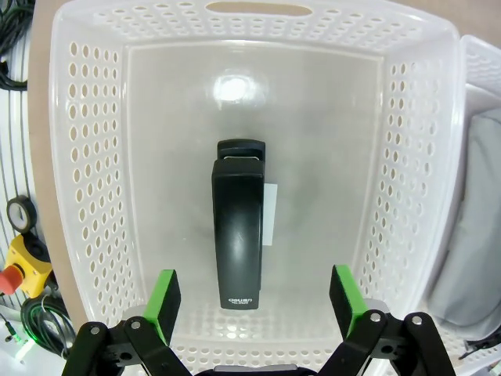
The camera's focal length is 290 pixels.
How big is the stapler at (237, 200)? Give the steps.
Actual size ≈ 12.2 cm
Edges: (235, 309), (239, 139)
Apparent size = √((239 - 235)² + (309 - 139)²) = 170 px
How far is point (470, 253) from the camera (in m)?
0.194
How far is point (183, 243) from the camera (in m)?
0.221
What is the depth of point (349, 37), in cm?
15.1
